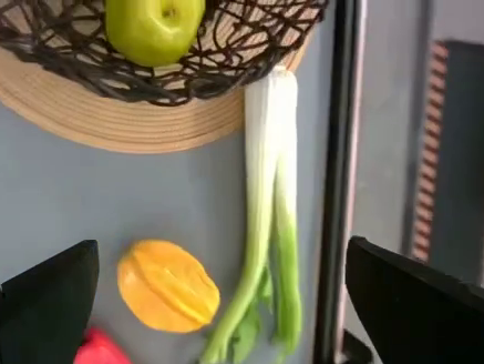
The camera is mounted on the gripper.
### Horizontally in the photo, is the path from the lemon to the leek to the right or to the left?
Right

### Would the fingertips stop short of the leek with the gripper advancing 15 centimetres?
Yes

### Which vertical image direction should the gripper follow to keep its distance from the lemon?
Up

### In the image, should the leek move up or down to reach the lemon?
Down

